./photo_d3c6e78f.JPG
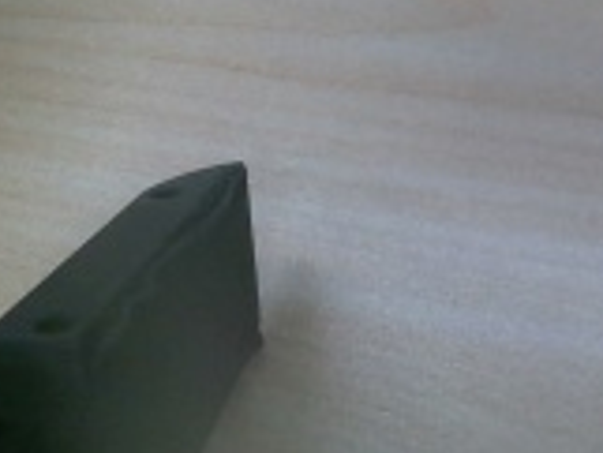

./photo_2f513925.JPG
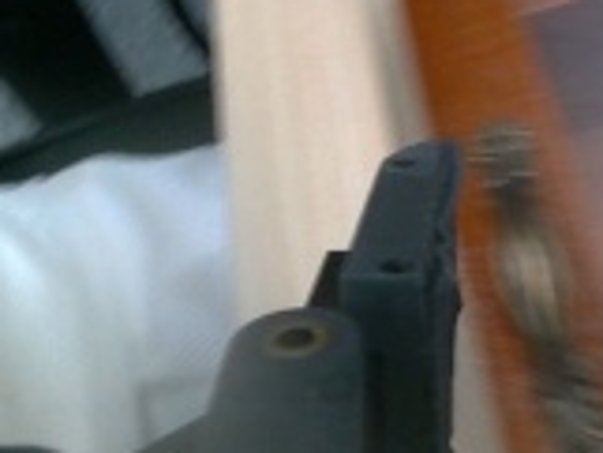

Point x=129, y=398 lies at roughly 12in from the camera.
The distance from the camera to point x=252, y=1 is 10in.
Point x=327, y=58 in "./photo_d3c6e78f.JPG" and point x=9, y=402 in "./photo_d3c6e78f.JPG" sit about 3in from each other.
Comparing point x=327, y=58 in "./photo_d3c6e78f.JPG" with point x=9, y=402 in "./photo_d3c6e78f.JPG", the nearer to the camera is point x=9, y=402 in "./photo_d3c6e78f.JPG".
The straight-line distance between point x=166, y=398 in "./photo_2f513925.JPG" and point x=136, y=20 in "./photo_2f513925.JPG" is 43in.
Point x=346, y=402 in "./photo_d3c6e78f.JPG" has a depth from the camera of 4in.
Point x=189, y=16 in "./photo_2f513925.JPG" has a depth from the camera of 16in.
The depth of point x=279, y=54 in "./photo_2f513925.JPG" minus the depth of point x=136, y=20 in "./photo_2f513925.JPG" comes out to -42in.
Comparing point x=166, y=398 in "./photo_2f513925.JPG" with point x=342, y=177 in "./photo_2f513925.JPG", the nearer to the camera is point x=342, y=177 in "./photo_2f513925.JPG".
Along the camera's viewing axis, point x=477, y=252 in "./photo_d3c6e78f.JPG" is 4in out.
